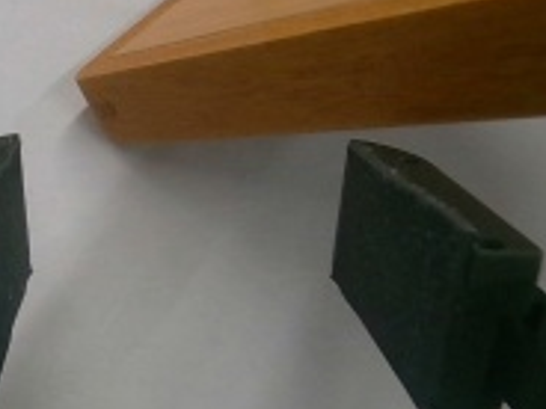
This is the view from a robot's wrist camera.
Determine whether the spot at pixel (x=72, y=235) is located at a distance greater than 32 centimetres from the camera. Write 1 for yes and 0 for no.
0
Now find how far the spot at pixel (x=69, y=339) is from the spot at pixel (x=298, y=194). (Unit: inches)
Around 2.8 inches.
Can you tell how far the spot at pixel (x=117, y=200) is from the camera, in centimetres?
It's 15.1 centimetres away.
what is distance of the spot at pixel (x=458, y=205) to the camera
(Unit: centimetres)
About 8.7 centimetres from the camera.
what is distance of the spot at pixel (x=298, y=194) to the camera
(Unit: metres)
The camera is 0.172 metres from the spot at pixel (x=298, y=194).
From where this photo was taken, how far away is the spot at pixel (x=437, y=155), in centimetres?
It's roughly 19.4 centimetres from the lens.
